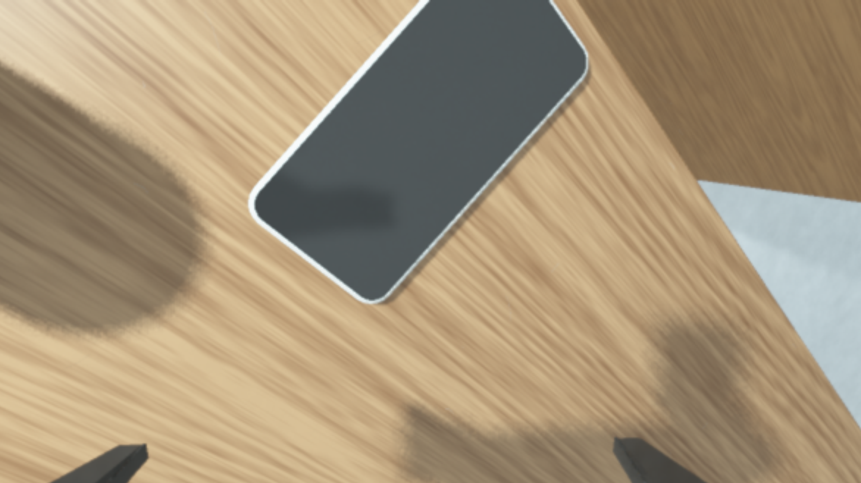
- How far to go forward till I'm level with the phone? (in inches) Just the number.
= 4.6
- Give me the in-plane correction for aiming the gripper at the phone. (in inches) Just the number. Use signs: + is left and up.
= [-0.3, 2.8]
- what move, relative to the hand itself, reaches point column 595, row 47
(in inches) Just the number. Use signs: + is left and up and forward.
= [-3.7, 4.5, 5.8]
